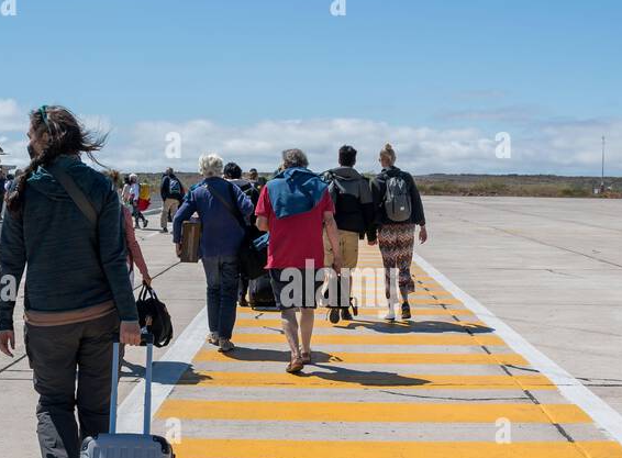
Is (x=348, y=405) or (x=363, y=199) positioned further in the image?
(x=363, y=199)

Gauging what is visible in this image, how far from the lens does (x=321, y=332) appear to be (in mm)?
12740

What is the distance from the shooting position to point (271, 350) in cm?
1115

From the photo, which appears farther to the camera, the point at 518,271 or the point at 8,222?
the point at 518,271

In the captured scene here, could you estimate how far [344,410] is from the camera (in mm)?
8271

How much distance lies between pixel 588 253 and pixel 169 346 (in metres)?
15.2

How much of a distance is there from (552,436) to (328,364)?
3.31 m

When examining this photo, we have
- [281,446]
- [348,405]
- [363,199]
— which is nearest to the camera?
[281,446]

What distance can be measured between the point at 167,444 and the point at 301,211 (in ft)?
16.7

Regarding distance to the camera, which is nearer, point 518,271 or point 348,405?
point 348,405

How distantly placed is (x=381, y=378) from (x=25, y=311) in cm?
500

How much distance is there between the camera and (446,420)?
800cm

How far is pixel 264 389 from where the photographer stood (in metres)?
9.04

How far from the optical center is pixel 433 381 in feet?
31.2

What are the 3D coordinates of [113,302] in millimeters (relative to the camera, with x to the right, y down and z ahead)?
(-959, 360, 5288)

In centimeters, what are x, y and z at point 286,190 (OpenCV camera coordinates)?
(-22, -33, 970)

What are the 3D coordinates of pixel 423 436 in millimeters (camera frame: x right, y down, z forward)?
(790, 1454, 7481)

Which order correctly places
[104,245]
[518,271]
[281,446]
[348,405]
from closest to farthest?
[104,245] < [281,446] < [348,405] < [518,271]

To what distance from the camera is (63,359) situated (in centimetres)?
524

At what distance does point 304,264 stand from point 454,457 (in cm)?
306

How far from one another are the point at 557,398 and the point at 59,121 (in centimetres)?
513

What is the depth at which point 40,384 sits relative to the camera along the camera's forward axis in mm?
5303

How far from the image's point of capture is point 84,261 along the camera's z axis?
5213 millimetres
